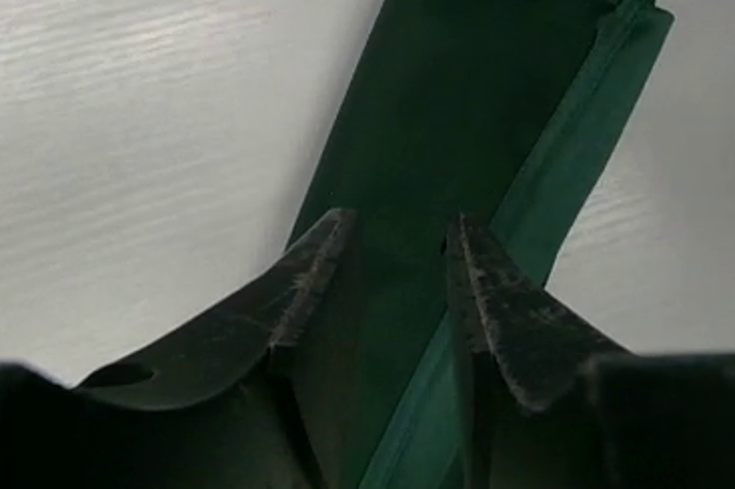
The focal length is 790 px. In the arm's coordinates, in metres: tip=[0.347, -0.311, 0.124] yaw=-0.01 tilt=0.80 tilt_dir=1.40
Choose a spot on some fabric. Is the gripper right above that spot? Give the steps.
Fabric: pixel (519, 31)
Going straight down, the gripper lands at: (365, 162)
Offset right in the image ≈ 0.048 m
Offset up in the image ≈ 0.039 m
Image right, in the arm's axes = (cos(yaw), sin(yaw)) = (cos(-0.01), sin(-0.01)) = (1.000, -0.010)
Image up, in the arm's axes = (-sin(yaw), cos(yaw)) = (0.010, 1.000)
Move = offset right × image right + offset up × image up = 0.048 × (1.000, -0.010) + 0.039 × (0.010, 1.000) = (0.048, 0.039) m
Goal = tip + move = (0.347, -0.311) + (0.048, 0.039) = (0.395, -0.272) m
Length of the move = √(0.048² + 0.039²) = 0.062 m
Lined up (within 0.02 m)? 0.062 ≥ 0.02, so no
